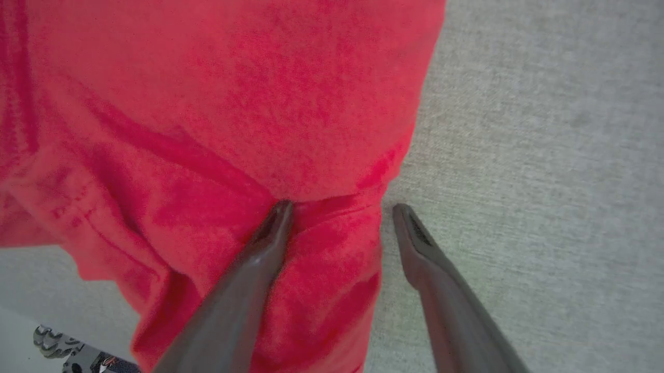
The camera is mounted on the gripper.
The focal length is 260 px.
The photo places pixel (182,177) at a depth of 10.1 centimeters.
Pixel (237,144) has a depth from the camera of 10.0 centimeters.
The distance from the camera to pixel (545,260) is 9.4 centimeters.
